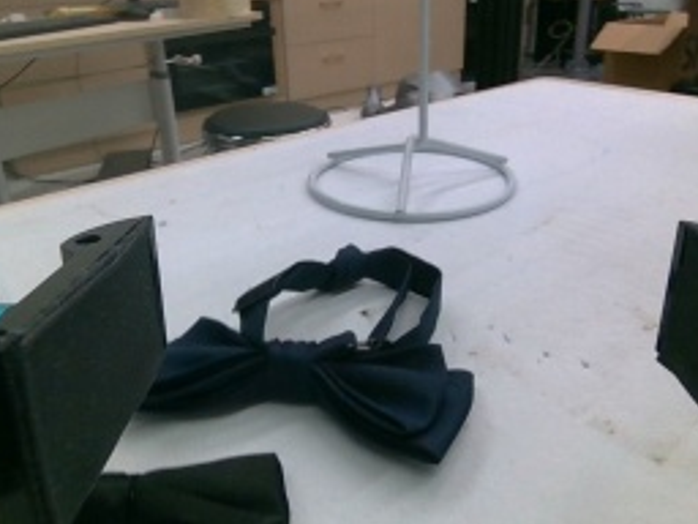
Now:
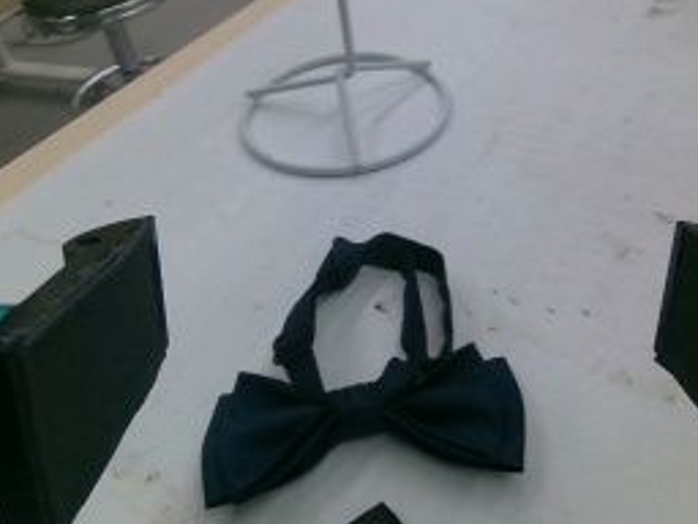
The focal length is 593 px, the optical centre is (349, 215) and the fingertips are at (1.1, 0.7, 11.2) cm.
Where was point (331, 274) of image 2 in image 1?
[328, 270]
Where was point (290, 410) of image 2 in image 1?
[225, 347]
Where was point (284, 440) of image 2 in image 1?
[198, 362]
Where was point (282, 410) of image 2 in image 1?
[217, 346]
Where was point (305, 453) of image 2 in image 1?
[217, 382]
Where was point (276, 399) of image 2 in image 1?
[219, 339]
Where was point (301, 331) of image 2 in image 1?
[267, 285]
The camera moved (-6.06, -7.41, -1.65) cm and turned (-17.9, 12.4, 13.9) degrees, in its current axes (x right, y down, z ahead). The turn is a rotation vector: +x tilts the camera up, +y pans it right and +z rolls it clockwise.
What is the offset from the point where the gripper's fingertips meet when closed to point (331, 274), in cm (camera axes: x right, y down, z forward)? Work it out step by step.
Same point in image 1: (328, 270)
Lens distortion: small
Corrected for the turn = (328, 270) rotated by (17.9, -12.4, -13.9) degrees = (186, 102)
Parallax in y = 102 - 274 = -172 px
Pixels from centre = 102 - 215 = -113 px
Depth = (focal length · move down - pixels from centre · move ahead) / parallax = (593 · (-7.41) - (-113) · (-1.65)) / (-172) = (-4394.13 - 186.45) / (-172) = -4580.58 / (-172) = 26.6 cm
Right of the camera = (x - centre x) · depth / focal length = (331 - 349) · 26.6 / 593 = -0.8 cm
Down from the camera = (y - centre y) · depth / focal length = (274 - 215) · 26.6 / 593 = 2.6 cm
Offset = (right, down, depth) - fingertips = (-0.8, 2.6, 26.6) - (1.1, 0.7, 11.2) = (-1.9, 1.9, 15.4) cm
Would closing now pinch that exact spot? no
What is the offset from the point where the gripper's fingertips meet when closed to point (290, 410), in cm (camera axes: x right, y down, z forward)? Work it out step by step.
Same point in image 1: (225, 347)
Lens distortion: small
Corrected for the turn = (225, 347) rotated by (17.9, -12.4, -13.9) degrees = (104, 206)
Parallax in y = 206 - 410 = -204 px
Pixels from centre = 206 - 215 = -9 px
Depth = (focal length · move down - pixels from centre · move ahead) / parallax = (593 · (-7.41) - (-9) · (-1.65)) / (-204) = (-4394.13 - 14.85) / (-204) = -4408.98 / (-204) = 21.6 cm
Right of the camera = (x - centre x) · depth / focal length = (290 - 349) · 21.6 / 593 = -2.1 cm
Down from the camera = (y - centre y) · depth / focal length = (410 - 215) · 21.6 / 593 = 7.1 cm
Offset = (right, down, depth) - fingertips = (-2.1, 7.1, 21.6) - (1.1, 0.7, 11.2) = (-3.2, 6.4, 10.4) cm
Would closing now pinch that exact spot? no
